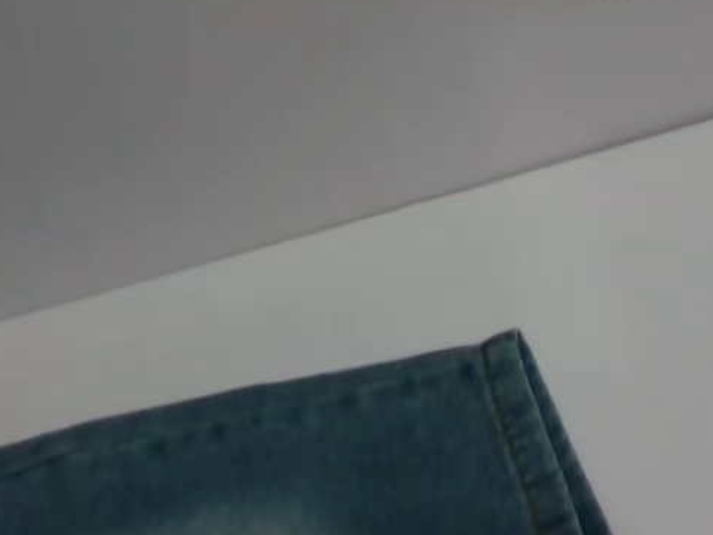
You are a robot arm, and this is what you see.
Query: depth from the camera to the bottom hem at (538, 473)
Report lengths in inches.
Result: 13.5
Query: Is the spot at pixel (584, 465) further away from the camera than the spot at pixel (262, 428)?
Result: No
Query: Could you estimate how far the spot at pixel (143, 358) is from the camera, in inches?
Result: 18.1
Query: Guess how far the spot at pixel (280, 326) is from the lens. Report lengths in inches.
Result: 17.6
